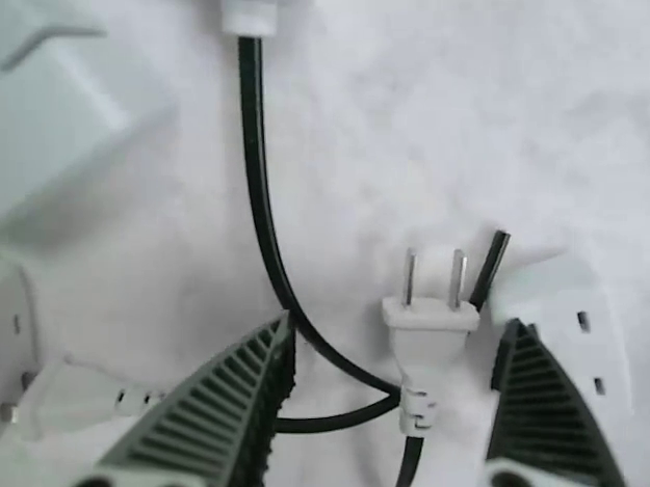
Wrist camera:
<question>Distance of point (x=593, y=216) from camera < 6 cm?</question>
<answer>No</answer>
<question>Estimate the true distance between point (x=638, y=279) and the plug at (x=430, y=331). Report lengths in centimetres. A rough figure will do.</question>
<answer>Just about 6 cm.</answer>
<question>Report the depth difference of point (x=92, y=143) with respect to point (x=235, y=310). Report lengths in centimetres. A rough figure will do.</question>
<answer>My estimate is -5 cm.</answer>
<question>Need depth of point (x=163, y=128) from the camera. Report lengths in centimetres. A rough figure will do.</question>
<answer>The camera is 12 cm from point (x=163, y=128).</answer>
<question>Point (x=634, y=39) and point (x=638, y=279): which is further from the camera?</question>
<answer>Point (x=638, y=279) sits farther back.</answer>
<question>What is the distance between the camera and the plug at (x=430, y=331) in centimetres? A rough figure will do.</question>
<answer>Estimated at 13 cm.</answer>
